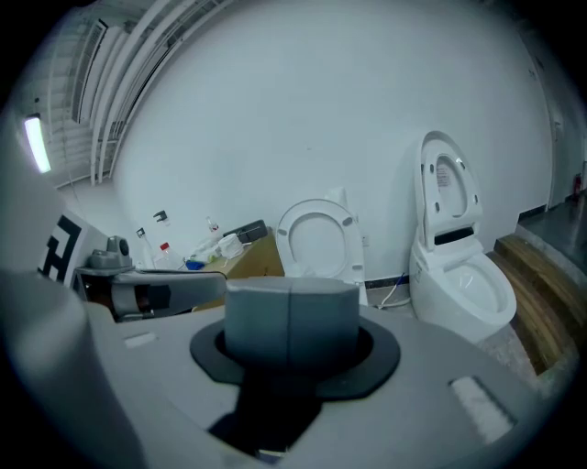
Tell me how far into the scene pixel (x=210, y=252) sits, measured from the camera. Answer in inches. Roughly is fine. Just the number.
28
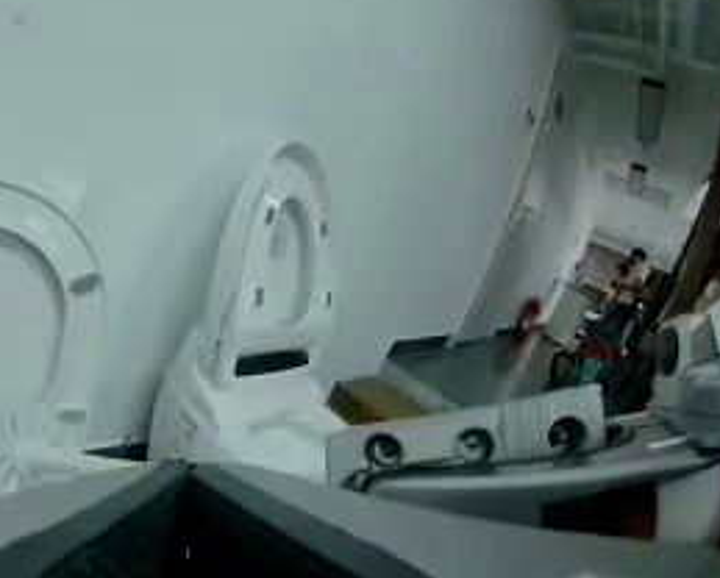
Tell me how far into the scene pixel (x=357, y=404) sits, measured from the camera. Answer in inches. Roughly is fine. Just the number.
72
